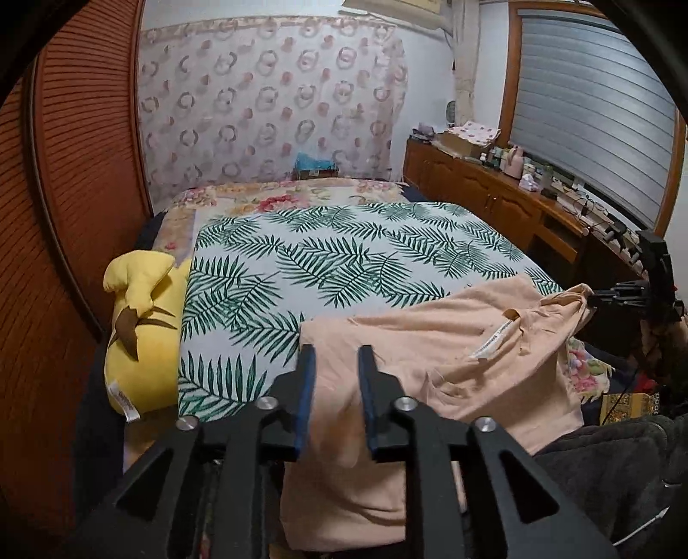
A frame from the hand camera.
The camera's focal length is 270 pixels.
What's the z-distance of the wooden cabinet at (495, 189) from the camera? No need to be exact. Approximately 1.39 meters
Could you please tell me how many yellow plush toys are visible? There is one yellow plush toy.
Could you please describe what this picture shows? A gripper's dark jaws are in front of a peach-coloured garment lying partly on a surface covered with leaf-patterned fabric, in a room with a patterned curtain, a window blind and wooden furniture, while another gripper at the right holds part of the garment.
